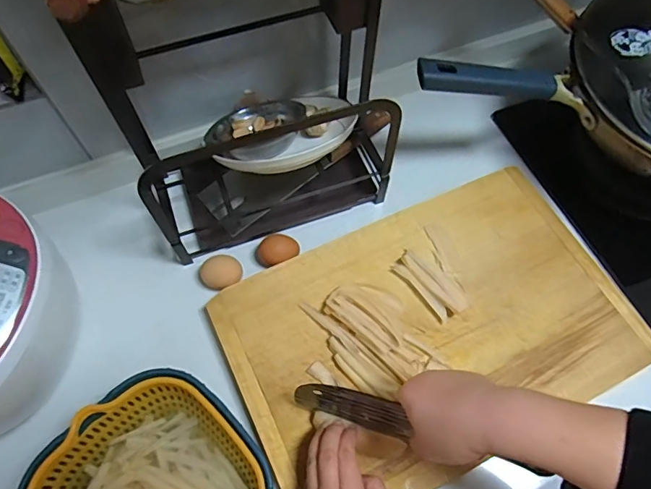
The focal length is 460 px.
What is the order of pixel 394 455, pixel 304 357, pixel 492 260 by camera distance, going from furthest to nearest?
pixel 492 260 > pixel 304 357 > pixel 394 455

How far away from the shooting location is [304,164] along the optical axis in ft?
1.93

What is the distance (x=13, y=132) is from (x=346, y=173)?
461 millimetres

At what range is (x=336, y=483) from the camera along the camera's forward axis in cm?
43.9

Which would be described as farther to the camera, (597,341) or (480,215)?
(480,215)

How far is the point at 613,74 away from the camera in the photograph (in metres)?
0.64

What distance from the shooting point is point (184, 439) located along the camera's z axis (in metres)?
0.51

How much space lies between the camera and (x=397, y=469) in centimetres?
50.0

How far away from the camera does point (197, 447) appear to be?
50.6 centimetres

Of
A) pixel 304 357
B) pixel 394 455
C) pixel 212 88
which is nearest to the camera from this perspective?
pixel 394 455

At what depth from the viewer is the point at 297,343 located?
561mm

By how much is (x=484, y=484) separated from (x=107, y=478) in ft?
1.37

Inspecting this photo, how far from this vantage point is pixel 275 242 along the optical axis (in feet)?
2.03

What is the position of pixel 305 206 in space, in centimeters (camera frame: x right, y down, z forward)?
(-2.8, -5.3, 65.7)

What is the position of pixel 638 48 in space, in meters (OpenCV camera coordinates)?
(0.378, -0.236, 0.570)

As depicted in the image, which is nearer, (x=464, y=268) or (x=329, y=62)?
(x=464, y=268)

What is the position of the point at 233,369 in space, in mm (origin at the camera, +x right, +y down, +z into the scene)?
(-109, 149, 548)

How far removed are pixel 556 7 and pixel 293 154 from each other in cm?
37.9

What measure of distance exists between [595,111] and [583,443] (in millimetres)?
420

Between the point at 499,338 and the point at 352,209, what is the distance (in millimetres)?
268

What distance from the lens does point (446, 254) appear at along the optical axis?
610 millimetres

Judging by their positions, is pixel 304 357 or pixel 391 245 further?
pixel 391 245

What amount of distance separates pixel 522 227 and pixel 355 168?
0.25 meters
